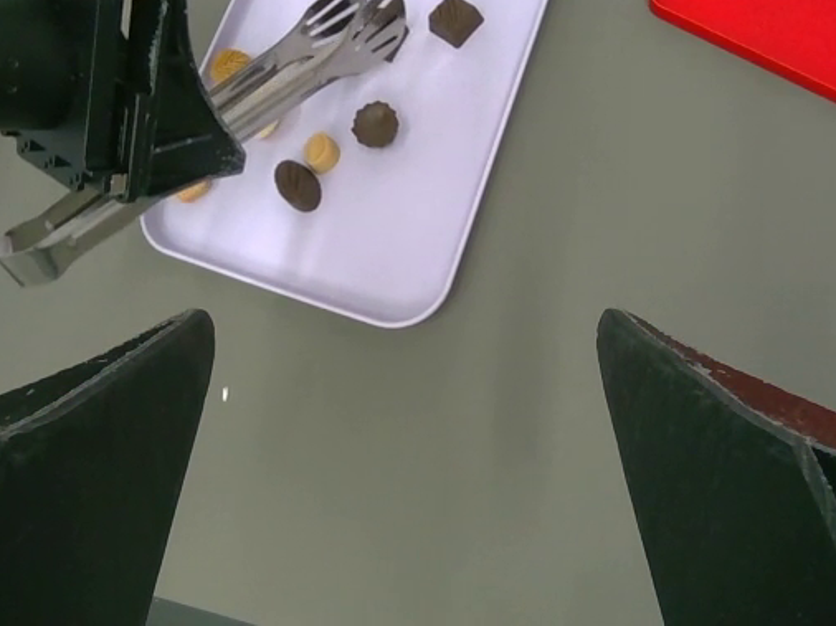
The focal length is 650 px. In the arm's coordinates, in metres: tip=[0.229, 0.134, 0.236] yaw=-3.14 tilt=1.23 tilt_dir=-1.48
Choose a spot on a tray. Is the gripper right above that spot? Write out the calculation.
Tray: at (374, 258)
Where the gripper would land: (507, 406)
Gap right in the image ≈ -0.076 m
Gap up in the image ≈ 0.088 m
Image right, in the arm's axes = (cos(yaw), sin(yaw)) = (cos(-3.14), sin(-3.14)) = (-1.000, -0.002)
Image up, in the arm's axes = (-sin(yaw), cos(yaw)) = (0.002, -1.000)
Move = gap right * image right + gap up * image up = -0.076 * (-1.000, -0.002) + 0.088 * (0.002, -1.000) = (0.076, -0.088) m
Goal = tip + move = (0.229, 0.134) + (0.076, -0.088) = (0.305, 0.046) m
Length of the move = sqrt(0.076^2 + (-0.088)^2) = 0.116 m
Lined up (within 0.02 m)? 0.116 >= 0.02, so no
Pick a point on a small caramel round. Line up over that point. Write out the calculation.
Small caramel round: at (323, 151)
Where the gripper would land: (507, 406)
Gap right in the image ≈ -0.107 m
Gap up in the image ≈ 0.156 m
Image right, in the arm's axes = (cos(yaw), sin(yaw)) = (cos(-3.14), sin(-3.14)) = (-1.000, -0.002)
Image up, in the arm's axes = (-sin(yaw), cos(yaw)) = (0.002, -1.000)
Move = gap right * image right + gap up * image up = -0.107 * (-1.000, -0.002) + 0.156 * (0.002, -1.000) = (0.107, -0.156) m
Goal = tip + move = (0.229, 0.134) + (0.107, -0.156) = (0.336, -0.022) m
Length of the move = sqrt(0.107^2 + (-0.156)^2) = 0.189 m
Lined up to begin with (within 0.02 m)? 0.189 >= 0.02, so no
